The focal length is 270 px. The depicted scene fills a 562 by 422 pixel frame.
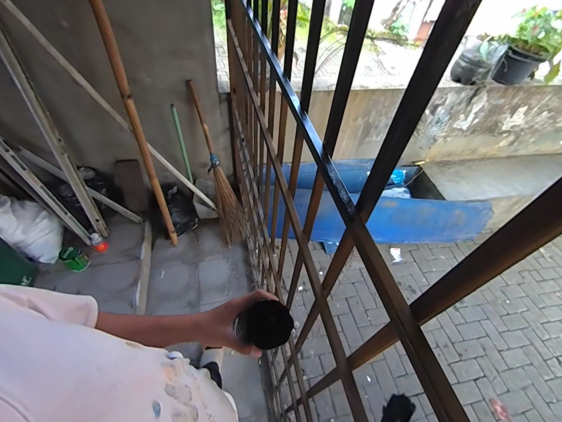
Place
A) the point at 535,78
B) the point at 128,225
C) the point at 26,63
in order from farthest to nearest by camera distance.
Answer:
the point at 535,78
the point at 128,225
the point at 26,63

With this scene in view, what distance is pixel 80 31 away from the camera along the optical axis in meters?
1.14

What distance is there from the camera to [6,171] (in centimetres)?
134.7

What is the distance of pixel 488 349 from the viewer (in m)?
1.71

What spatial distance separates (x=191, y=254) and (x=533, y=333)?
240.1 cm

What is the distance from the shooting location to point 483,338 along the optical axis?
175.6cm

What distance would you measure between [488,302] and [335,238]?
3.986ft

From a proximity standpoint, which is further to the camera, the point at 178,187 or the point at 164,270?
the point at 178,187

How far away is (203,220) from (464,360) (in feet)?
6.32

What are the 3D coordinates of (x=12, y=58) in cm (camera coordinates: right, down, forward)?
(-107.7, -61.1, 106.4)

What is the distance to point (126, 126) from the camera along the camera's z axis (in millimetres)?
1291

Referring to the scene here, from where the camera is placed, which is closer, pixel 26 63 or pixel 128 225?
pixel 26 63

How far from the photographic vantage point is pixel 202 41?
4.292ft

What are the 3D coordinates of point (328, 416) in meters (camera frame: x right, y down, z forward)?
(0.256, 1.095, 1.418)

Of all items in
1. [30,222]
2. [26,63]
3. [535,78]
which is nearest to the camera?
[26,63]

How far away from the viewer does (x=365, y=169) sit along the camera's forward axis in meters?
2.13

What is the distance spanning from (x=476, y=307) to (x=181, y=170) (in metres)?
2.24

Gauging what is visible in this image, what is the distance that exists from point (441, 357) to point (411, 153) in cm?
147.5

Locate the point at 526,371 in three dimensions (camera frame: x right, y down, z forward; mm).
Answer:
(1553, 1017, 1682)

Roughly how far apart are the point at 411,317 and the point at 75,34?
1.59m

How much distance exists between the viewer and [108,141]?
1563 mm

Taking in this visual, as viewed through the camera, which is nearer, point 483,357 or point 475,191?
point 483,357

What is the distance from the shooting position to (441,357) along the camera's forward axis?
164.4cm
